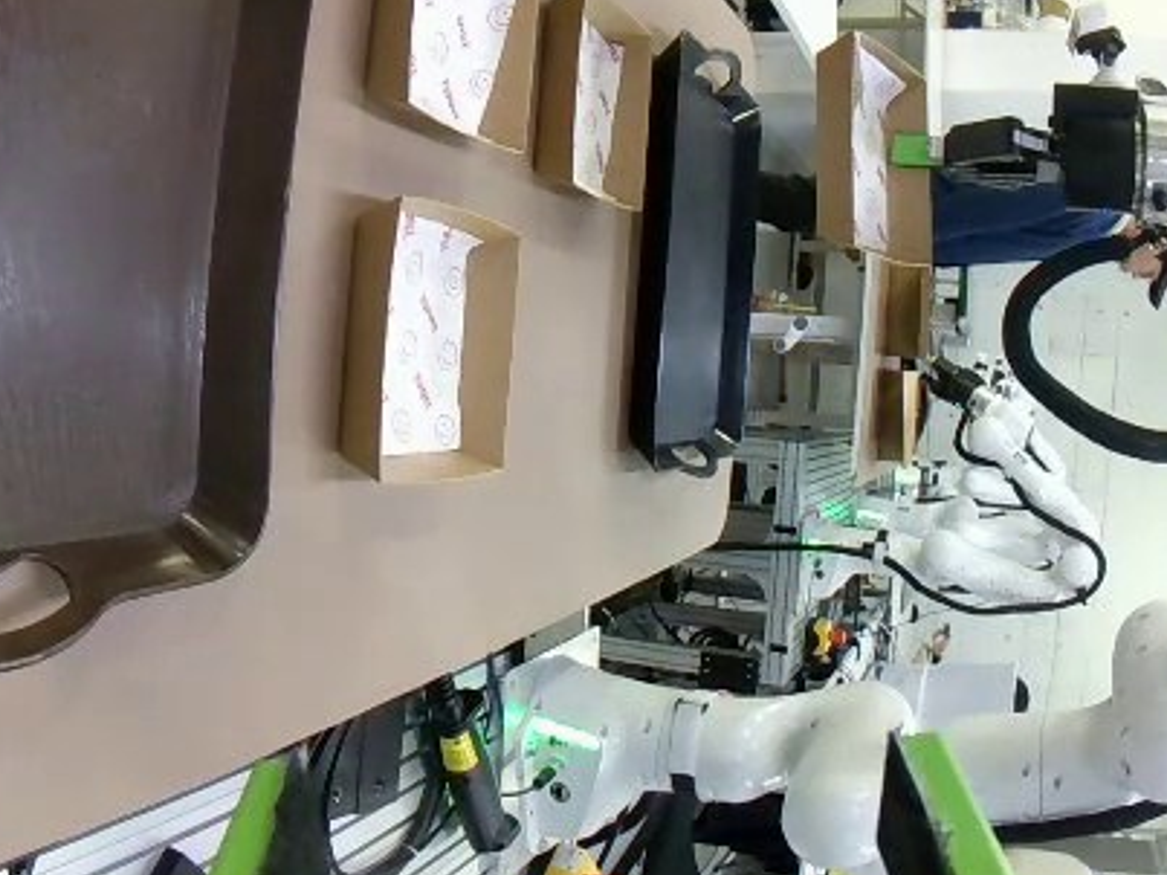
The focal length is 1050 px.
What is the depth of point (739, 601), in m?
2.86
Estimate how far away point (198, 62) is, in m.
0.40
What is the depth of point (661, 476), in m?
1.01
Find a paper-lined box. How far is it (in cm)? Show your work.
Location: (432, 299)
Edges: (418, 481), (440, 204)
Apparent span = √((440 − 418)² + (481 − 204)²) = 278 px
True span ≈ 15.7 cm
Depth = focal length × true span ÷ apparent span = 1050 × 15.7 ÷ 278 = 59.3 cm
